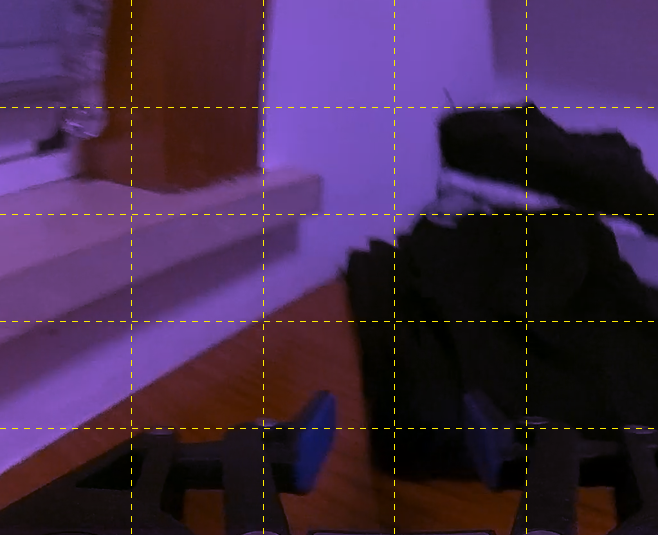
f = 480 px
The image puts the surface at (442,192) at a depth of 62.1 centimetres.
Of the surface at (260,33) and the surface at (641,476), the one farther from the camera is the surface at (260,33).
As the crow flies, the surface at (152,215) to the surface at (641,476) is 22.8 centimetres.
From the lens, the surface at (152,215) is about 23.1 centimetres away.
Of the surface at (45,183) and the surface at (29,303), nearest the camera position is the surface at (29,303).
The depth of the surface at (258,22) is 26.9 centimetres.
